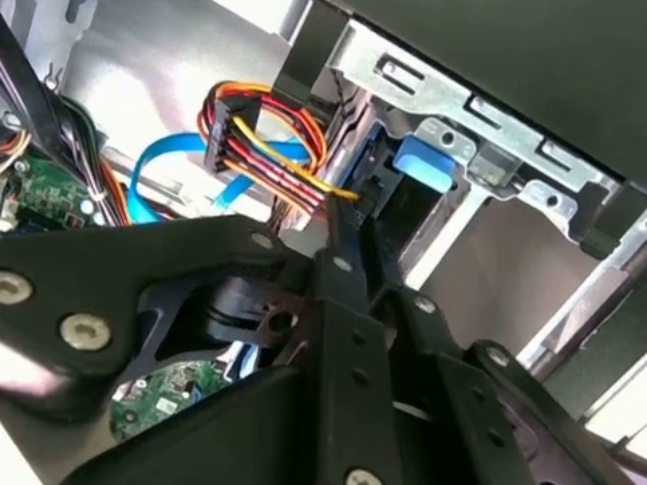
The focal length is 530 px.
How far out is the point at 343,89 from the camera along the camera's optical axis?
0.274 m

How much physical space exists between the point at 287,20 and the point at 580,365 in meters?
0.126

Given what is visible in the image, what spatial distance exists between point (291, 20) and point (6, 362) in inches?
3.81

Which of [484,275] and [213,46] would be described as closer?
[484,275]

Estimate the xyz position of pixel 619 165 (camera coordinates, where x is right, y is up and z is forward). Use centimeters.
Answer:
(7.3, 1.9, 13.3)

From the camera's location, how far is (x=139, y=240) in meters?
0.095

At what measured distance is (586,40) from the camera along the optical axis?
12.2 cm

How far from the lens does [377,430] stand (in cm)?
7.6

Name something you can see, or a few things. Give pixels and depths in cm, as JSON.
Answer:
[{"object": "disk", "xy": [426, 168], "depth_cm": 14.6}]

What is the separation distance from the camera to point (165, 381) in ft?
1.187

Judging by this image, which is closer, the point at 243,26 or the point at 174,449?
the point at 174,449

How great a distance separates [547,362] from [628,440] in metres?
0.303

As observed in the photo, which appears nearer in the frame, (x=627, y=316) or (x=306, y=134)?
(x=627, y=316)

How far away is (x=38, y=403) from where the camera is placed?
67mm

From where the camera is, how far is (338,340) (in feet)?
0.301

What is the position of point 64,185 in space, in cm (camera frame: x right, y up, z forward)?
(-15.1, 3.3, 30.7)

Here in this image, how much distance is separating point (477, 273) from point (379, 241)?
5.31 inches

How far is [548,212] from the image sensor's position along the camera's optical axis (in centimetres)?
15.7
